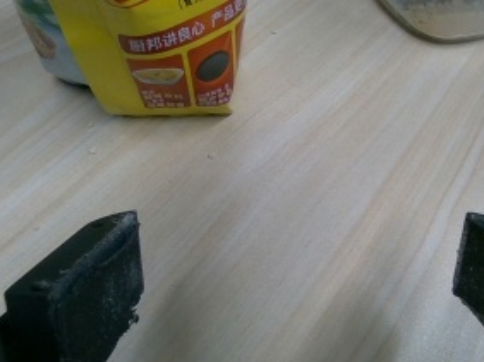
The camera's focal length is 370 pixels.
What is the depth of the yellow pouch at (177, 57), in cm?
11.3
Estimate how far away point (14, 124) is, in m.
0.14
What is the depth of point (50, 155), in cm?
13.2
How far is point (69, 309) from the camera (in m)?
0.06
